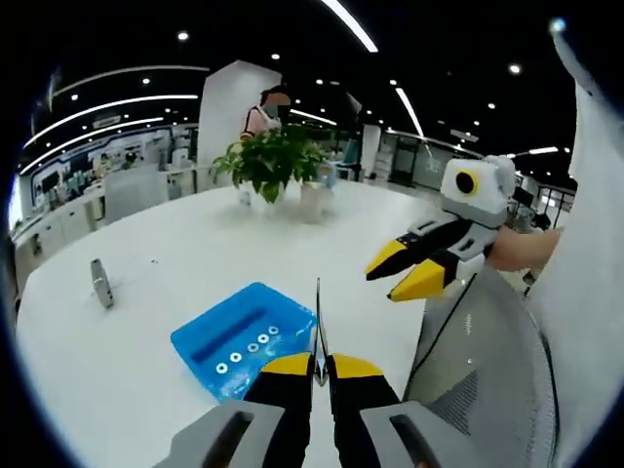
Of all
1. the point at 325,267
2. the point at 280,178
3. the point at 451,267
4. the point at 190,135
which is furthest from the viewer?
the point at 190,135

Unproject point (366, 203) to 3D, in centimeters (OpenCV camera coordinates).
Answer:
(22.3, -26.6, 104.6)

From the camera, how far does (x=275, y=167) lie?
60.1 centimetres

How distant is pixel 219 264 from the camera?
0.428 metres

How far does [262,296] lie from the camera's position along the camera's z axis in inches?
12.36

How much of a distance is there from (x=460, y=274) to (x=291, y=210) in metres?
0.729

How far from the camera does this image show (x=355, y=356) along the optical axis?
27.2cm

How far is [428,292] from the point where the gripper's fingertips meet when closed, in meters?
0.096

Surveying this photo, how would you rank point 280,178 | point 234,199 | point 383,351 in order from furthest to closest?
point 234,199, point 280,178, point 383,351

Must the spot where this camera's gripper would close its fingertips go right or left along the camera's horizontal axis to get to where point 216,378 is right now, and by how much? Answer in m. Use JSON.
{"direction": "left", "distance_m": 0.141}

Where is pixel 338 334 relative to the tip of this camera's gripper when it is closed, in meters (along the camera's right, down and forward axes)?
(0.020, 0.069, 0.192)

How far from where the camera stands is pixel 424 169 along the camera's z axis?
4.821 m

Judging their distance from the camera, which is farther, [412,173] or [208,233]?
[412,173]

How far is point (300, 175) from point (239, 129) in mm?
2560

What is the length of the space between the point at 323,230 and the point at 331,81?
13.291ft

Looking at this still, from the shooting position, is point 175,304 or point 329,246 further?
point 329,246

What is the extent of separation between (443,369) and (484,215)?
217 mm

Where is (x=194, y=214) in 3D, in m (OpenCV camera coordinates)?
(-0.502, -0.151, 0.675)

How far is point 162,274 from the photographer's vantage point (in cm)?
35.8

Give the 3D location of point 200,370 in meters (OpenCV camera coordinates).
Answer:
(-0.164, 0.155, 0.204)

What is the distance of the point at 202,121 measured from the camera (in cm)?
252.7

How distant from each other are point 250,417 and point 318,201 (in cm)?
65.6

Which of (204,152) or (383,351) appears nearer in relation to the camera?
(383,351)

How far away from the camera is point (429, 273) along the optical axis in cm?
15.1

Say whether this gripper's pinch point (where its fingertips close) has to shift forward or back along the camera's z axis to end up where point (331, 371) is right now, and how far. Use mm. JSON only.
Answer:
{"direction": "back", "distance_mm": 28}

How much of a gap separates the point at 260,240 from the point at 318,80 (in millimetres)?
4122

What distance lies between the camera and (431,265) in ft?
0.510
